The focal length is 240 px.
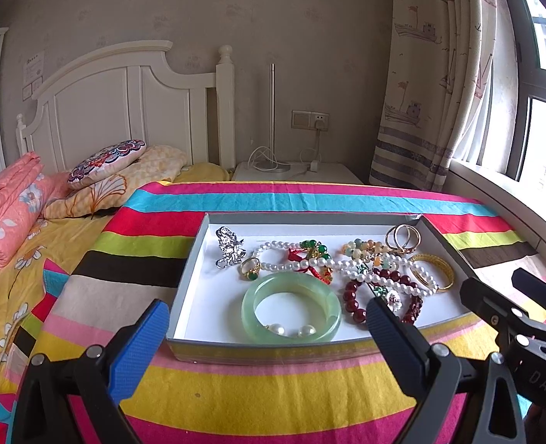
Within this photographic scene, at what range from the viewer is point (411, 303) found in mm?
186

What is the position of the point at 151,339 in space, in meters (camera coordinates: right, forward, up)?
(-0.053, 0.084, -0.050)

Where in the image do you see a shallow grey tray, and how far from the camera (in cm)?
(186, 277), 18.7 cm

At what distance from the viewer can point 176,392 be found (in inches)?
4.81

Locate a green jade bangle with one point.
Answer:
[291, 312]

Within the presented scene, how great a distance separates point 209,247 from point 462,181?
28.55 inches

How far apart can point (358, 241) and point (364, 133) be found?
38.94 inches

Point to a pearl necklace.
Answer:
[350,268]

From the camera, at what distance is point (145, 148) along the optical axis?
3.008 feet

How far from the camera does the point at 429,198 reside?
438 mm

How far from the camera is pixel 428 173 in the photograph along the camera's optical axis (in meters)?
0.708

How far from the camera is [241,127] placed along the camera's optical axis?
3.413ft

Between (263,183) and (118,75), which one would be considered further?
(118,75)

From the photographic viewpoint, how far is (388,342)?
0.081 meters

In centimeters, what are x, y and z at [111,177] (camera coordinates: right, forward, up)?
(-58.7, 71.3, 17.2)

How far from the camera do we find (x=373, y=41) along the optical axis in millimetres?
822

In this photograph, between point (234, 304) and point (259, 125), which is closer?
point (234, 304)

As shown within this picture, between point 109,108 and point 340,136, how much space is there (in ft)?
3.856

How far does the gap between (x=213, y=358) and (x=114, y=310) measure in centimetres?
11.6

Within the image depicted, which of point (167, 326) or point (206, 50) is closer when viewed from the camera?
point (167, 326)
